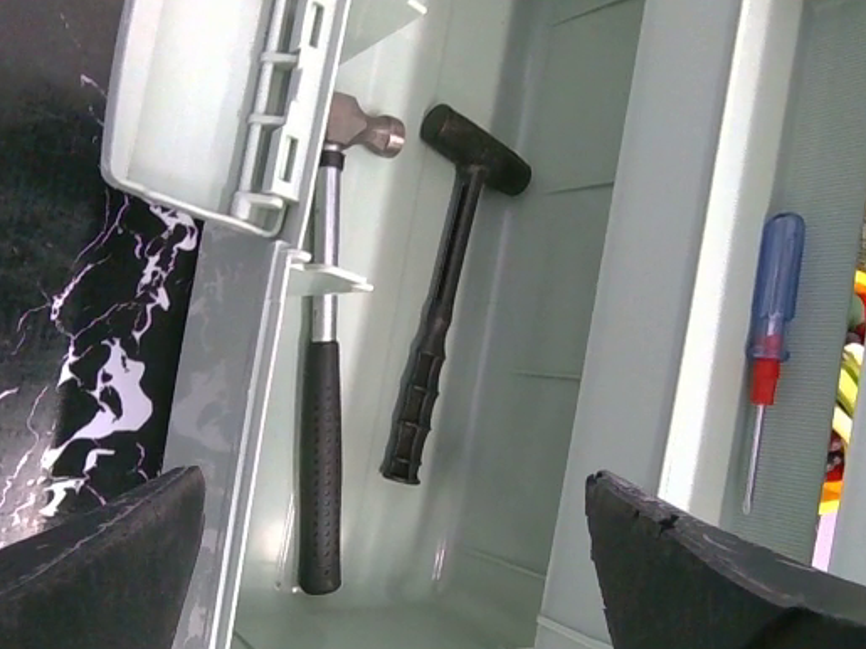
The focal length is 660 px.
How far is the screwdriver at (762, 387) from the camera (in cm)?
36.2
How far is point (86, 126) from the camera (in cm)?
26.0
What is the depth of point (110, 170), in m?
0.173
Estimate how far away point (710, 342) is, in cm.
33.5
